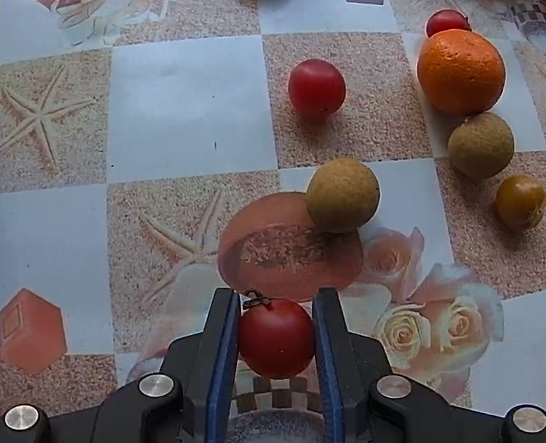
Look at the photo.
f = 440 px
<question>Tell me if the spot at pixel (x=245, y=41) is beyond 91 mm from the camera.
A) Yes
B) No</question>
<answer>A</answer>
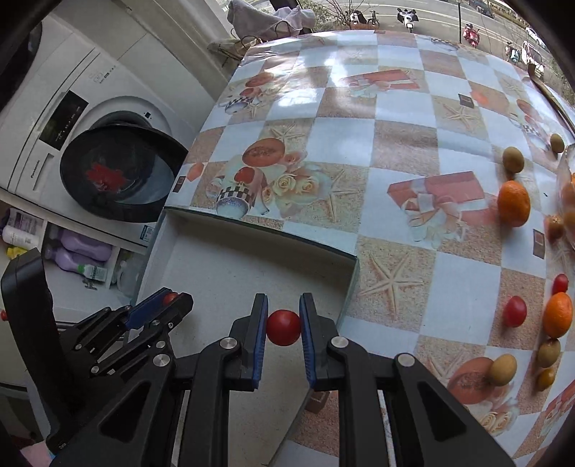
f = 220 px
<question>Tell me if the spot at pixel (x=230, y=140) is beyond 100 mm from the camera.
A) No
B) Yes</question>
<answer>B</answer>
